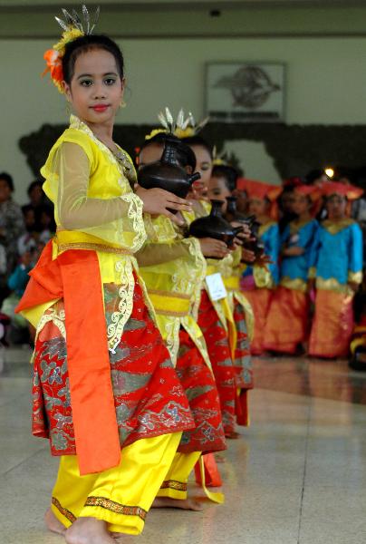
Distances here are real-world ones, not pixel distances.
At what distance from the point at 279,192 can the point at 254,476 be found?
798cm

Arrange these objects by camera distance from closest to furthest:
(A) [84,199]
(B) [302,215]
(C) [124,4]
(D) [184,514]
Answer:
(A) [84,199] → (D) [184,514] → (B) [302,215] → (C) [124,4]

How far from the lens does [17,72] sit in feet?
59.4

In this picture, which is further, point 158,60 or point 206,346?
point 158,60

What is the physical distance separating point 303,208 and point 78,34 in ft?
30.4

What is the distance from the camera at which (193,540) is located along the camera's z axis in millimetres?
4452

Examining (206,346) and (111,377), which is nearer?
(111,377)

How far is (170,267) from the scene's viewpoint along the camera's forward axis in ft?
17.0

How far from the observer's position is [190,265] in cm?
518

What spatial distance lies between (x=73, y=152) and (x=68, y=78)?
34 cm

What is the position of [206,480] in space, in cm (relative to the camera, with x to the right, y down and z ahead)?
(7, 66, 555)

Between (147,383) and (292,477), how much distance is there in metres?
1.76

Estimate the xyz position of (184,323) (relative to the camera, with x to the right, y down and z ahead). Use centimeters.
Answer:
(0, 15, 525)

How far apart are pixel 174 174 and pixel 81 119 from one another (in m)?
0.29

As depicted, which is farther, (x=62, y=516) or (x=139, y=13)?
(x=139, y=13)

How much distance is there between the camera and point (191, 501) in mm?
5045

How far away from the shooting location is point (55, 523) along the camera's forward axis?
4530 mm

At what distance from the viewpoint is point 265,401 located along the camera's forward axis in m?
8.99

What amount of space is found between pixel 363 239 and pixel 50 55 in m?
9.80

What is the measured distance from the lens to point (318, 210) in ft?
45.9

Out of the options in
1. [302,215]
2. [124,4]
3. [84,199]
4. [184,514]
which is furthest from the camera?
[124,4]

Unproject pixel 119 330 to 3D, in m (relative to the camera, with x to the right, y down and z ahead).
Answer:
(-0.15, 0.14, 4.11)

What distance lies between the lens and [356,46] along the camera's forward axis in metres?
17.2
